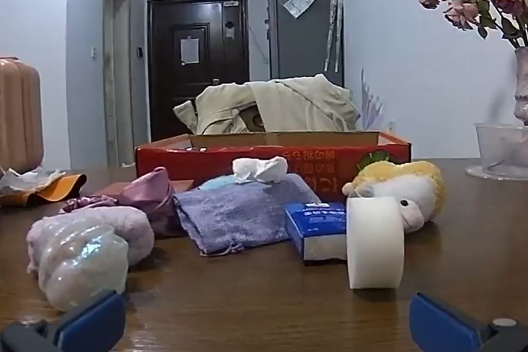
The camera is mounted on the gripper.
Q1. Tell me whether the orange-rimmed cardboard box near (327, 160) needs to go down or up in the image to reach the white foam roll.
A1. Down.

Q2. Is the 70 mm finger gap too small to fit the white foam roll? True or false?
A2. False.

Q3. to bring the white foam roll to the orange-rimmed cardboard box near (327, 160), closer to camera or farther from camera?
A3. Farther.

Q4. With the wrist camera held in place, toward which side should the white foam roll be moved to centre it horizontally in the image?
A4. Left.

